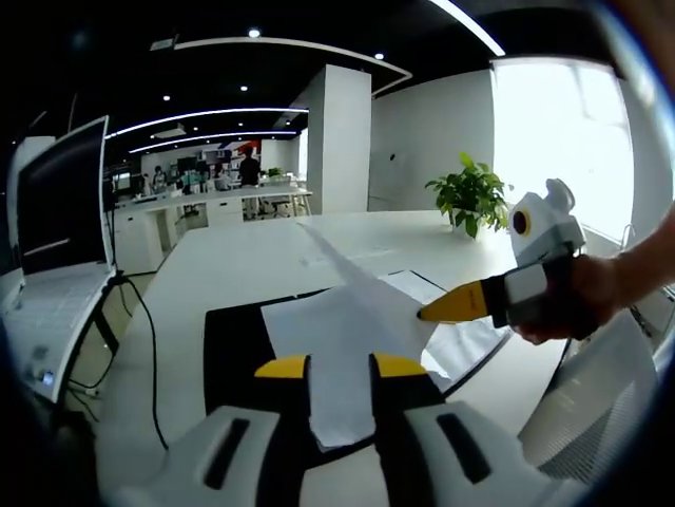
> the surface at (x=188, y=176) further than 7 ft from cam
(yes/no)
Yes
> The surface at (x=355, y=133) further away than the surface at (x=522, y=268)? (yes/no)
Yes
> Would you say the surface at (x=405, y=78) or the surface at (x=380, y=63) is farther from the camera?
The surface at (x=405, y=78)
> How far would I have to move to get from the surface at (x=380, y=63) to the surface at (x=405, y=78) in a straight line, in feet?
2.2 ft
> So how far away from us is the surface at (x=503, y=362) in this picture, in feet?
0.8 ft
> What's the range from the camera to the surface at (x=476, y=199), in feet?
2.5 ft
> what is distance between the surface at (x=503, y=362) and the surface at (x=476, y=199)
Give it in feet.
2.3 ft
